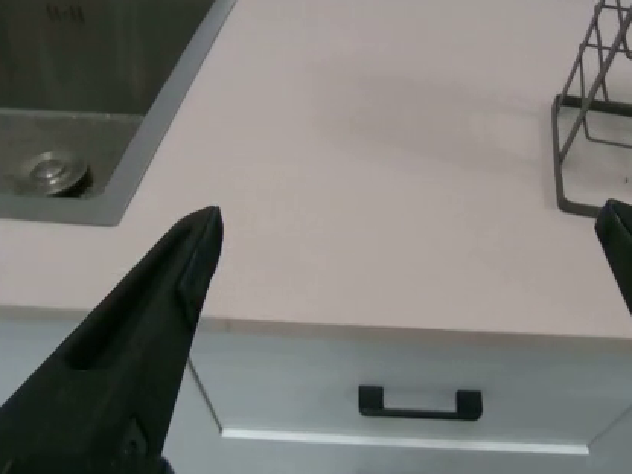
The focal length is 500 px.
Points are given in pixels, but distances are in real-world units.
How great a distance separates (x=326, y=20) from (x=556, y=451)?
1.728 feet

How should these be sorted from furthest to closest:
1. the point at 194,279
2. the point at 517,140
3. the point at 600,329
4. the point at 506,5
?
the point at 506,5
the point at 517,140
the point at 600,329
the point at 194,279

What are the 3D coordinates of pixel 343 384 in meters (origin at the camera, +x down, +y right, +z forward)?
(0.115, 0.022, 0.386)

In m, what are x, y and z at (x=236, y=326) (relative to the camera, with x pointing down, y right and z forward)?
(0.055, -0.047, 0.310)

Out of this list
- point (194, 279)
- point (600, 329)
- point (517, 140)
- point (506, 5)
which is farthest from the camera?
point (506, 5)

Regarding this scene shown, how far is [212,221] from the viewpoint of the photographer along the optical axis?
0.411ft

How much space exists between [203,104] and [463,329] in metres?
0.310

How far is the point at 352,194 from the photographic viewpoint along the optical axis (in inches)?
14.96

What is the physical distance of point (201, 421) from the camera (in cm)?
47.4

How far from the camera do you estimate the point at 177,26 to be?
64.5 cm

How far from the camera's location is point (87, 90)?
727 mm

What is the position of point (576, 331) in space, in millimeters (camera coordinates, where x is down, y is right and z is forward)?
(59, 161, 290)

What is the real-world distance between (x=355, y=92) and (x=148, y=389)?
0.422 m

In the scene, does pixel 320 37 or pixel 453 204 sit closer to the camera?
pixel 453 204

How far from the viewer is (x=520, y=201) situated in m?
0.369

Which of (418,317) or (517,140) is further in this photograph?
(517,140)

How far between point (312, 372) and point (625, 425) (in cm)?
29.1

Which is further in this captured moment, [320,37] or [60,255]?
[320,37]

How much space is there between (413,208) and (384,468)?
0.324 m

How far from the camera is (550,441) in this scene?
45.9 cm

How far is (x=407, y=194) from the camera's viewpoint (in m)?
0.378

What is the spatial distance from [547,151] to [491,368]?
0.195 metres

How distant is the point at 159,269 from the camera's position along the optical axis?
0.107 metres
